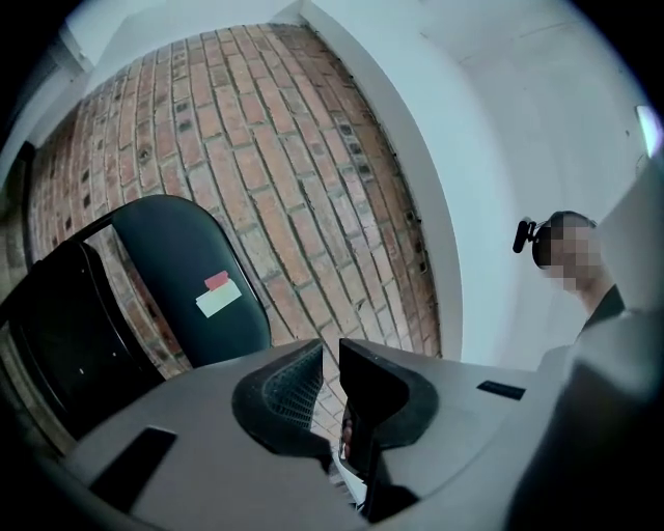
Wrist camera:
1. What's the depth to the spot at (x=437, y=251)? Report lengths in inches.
17.1 in.
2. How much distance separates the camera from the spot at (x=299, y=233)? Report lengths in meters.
0.348 m.
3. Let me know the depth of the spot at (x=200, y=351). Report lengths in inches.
8.5 in.
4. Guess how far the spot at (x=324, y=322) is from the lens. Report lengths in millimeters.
386 mm.
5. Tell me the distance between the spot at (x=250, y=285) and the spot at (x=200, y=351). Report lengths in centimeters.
16.0 cm.
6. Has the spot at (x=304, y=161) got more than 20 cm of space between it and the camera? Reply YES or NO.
YES.
